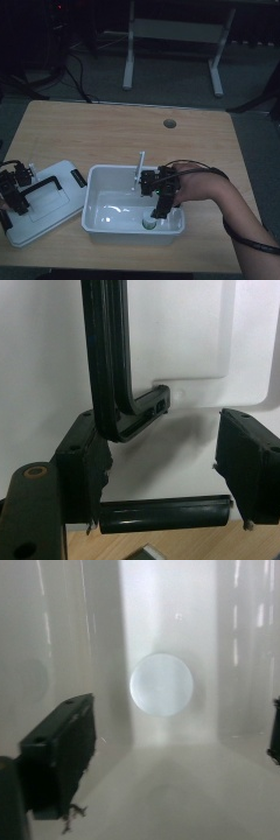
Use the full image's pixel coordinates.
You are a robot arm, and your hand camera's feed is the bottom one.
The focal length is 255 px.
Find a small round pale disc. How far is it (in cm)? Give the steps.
Position in the image: (162, 684)
Endpoints: (130, 685), (193, 685)
Apparent size = 193 - 130 = 63 px
Physical size: about 5.4 cm
Distance from the camera = focal length * physical size / apparent size = 255 * 5.4 / 63 = 21.9 cm
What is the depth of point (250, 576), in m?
0.200
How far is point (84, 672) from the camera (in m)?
0.214
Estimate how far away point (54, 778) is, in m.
0.074
